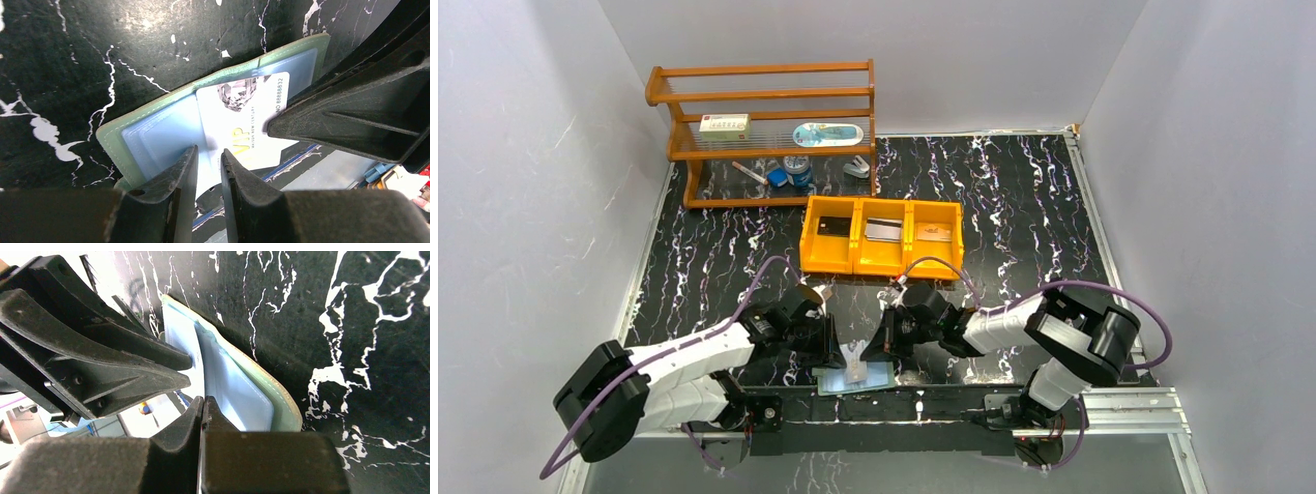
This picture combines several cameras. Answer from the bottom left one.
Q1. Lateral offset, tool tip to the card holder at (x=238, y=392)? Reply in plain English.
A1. Roughly 2.3 cm to the right for the card holder at (x=238, y=392).

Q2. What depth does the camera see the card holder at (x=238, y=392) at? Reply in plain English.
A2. It's 13.7 cm away.

